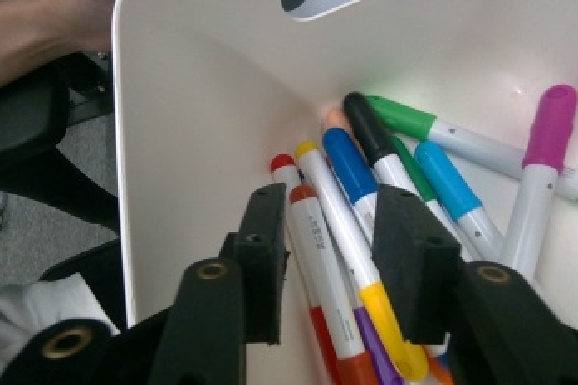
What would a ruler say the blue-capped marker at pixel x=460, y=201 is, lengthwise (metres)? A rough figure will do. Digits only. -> 0.07
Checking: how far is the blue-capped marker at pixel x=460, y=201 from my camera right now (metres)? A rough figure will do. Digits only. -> 0.19
